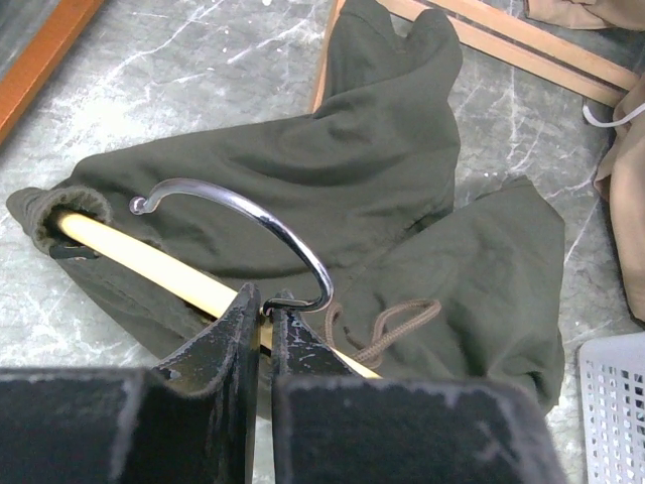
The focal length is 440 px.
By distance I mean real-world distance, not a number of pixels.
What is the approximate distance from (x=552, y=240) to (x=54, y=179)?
39.9cm

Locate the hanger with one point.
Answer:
[153, 267]

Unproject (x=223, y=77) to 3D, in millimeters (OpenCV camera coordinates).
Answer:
(-81, -134, 348)

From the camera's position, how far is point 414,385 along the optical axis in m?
0.04

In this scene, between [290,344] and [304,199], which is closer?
[290,344]

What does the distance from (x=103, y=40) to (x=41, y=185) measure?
0.12 meters

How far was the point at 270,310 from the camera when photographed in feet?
0.40

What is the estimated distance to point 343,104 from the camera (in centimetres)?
32.9

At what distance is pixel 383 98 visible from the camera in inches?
12.88

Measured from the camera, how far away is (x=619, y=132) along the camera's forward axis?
0.47 metres

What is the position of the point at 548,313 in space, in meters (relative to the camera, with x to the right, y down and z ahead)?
(0.188, 0.060, 0.378)

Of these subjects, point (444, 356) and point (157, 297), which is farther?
point (444, 356)

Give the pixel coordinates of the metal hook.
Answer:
(304, 252)

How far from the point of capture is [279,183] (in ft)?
1.09

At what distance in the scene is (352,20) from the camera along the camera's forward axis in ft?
1.12

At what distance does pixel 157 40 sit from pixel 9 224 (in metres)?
0.18

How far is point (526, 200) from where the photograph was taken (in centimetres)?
38.3

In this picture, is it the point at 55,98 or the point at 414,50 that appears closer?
the point at 55,98

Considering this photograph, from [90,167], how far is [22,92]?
0.07 metres
